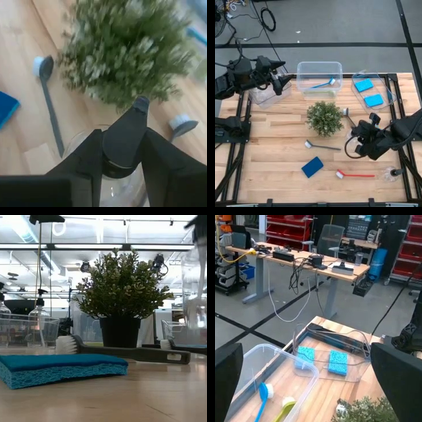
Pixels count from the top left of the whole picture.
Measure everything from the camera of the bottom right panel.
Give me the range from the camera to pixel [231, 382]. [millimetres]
85 mm.
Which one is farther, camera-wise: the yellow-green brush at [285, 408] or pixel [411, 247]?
Pixel [411, 247].
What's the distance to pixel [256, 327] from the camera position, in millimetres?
2220 mm.
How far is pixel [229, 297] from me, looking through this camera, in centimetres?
277.6 cm.
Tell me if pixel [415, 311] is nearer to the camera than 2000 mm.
Yes.
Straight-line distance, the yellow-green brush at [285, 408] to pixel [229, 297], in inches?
106.7 in.
